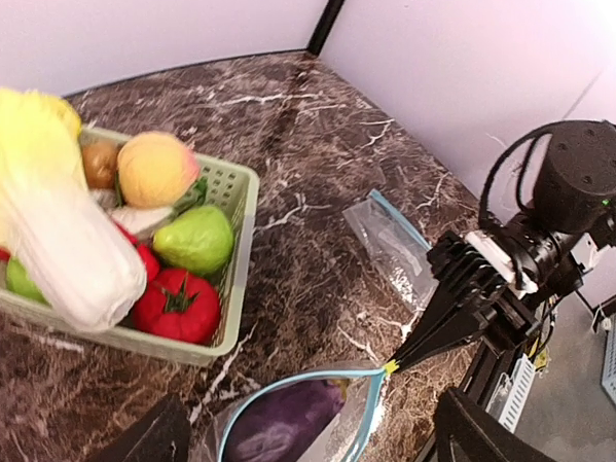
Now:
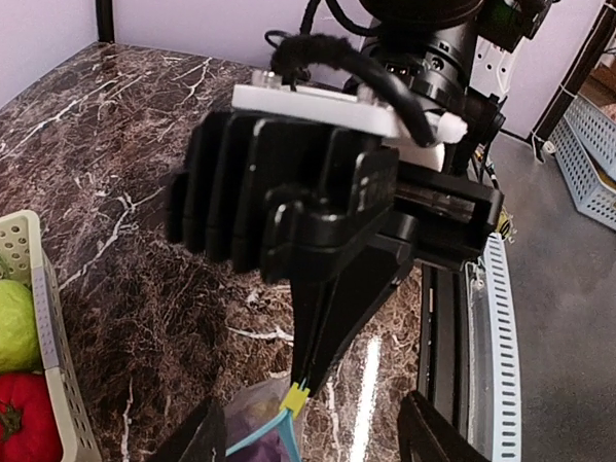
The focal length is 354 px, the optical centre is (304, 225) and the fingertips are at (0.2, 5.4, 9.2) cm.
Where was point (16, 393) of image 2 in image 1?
[190, 288]
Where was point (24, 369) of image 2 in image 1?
[197, 274]
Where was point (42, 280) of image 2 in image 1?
[250, 227]
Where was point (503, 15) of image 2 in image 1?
[603, 229]
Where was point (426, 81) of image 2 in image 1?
[538, 252]
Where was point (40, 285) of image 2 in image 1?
[249, 229]
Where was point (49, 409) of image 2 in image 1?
[215, 310]
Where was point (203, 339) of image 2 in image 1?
[318, 323]
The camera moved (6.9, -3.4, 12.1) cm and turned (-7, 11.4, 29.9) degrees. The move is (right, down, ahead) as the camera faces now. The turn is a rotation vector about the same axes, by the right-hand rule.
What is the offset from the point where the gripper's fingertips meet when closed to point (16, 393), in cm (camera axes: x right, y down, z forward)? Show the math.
Match in image 1: (190, 288)
Lens distortion: too large to triangulate
Depth ≈ 15.8 cm
Right of the camera ≈ -18.8 cm
Down from the camera ≈ 11.0 cm
Offset = (right, down, depth) − fingertips = (-18.8, 11.0, 15.8) − (0.2, 5.4, 9.2) = (-19.0, 5.6, 6.6) cm
Between the fingers? no
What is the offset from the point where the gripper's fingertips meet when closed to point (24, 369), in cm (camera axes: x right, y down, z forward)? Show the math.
Match in image 1: (197, 274)
Lens distortion: too large to triangulate
Depth ≈ 18.5 cm
Right of the camera ≈ -20.4 cm
Down from the camera ≈ 10.5 cm
Offset = (right, down, depth) − fingertips = (-20.4, 10.5, 18.5) − (0.2, 5.4, 9.2) = (-20.6, 5.1, 9.3) cm
Between the fingers? no
